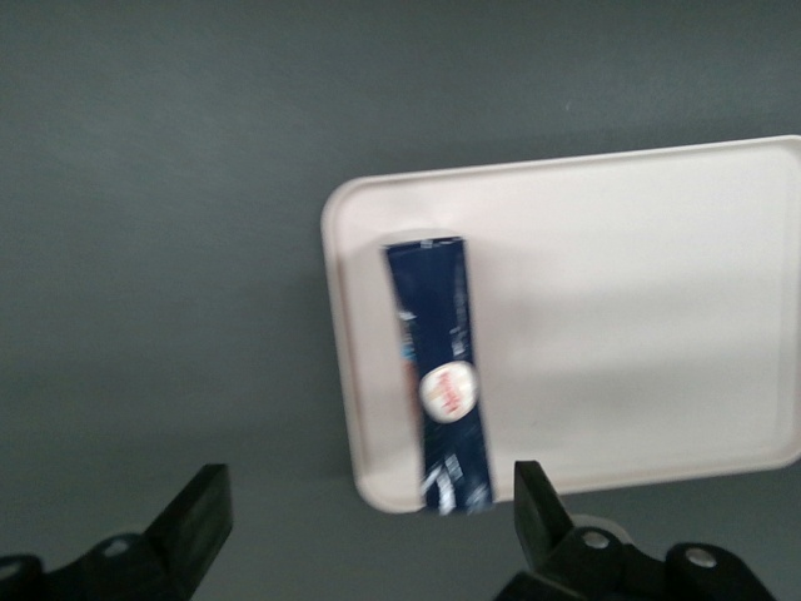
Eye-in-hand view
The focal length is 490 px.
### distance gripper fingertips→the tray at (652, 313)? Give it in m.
0.279

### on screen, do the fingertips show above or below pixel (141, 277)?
below

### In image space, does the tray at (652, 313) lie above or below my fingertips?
above

